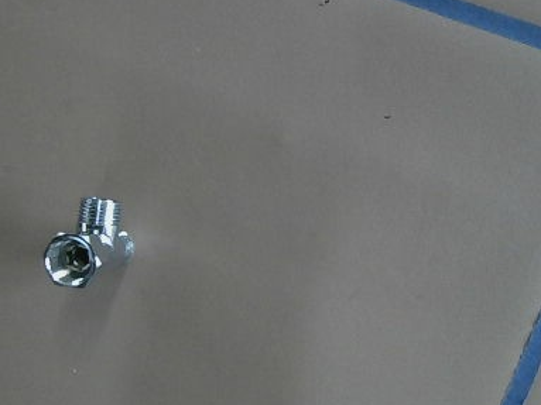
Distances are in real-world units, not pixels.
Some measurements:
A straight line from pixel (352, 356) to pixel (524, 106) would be 15.1 centimeters long.
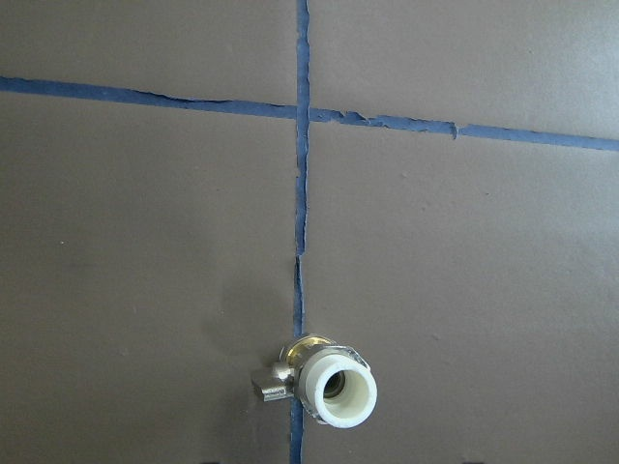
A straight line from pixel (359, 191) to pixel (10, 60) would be 24.8 centimeters long.
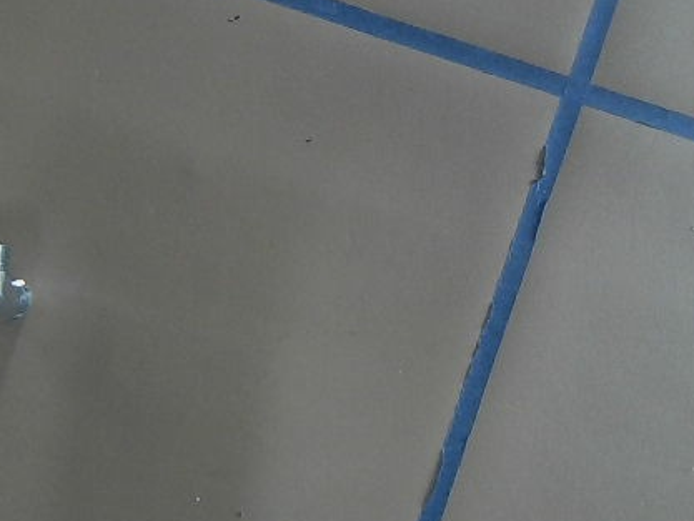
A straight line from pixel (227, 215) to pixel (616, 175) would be 18.1 centimeters long.
